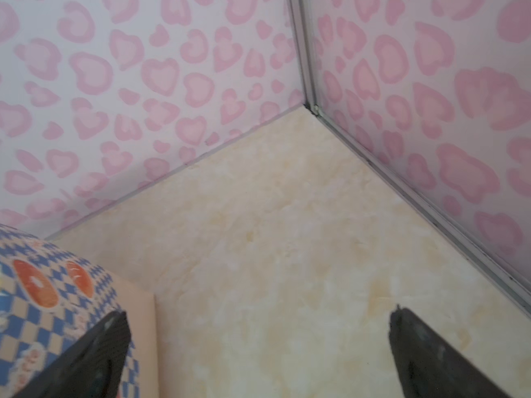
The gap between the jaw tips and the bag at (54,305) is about twenty-two centimetres.
